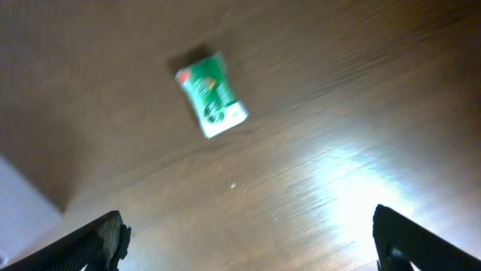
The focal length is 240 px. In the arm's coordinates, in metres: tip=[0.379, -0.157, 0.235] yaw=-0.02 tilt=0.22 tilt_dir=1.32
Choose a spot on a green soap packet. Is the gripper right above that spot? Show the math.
Green soap packet: at (221, 112)
Spot straight below the gripper: (230, 125)
Gap right in the image ≈ -0.011 m
Gap up in the image ≈ 0.018 m
Image right, in the arm's axes = (cos(yaw), sin(yaw)) = (cos(-0.02), sin(-0.02)) = (1.000, -0.020)
Image up, in the arm's axes = (-sin(yaw), cos(yaw)) = (0.020, 1.000)
Move = gap right * image right + gap up * image up = -0.011 * (1.000, -0.020) + 0.018 * (0.020, 1.000) = (-0.011, 0.018) m
New position = tip + move = (0.379, -0.157) + (-0.011, 0.018) = (0.368, -0.139) m
Distance to move = sqrt((-0.011)^2 + 0.018^2) = 0.021 m
Lined up (within 0.02 m)? 0.021 >= 0.02, so no
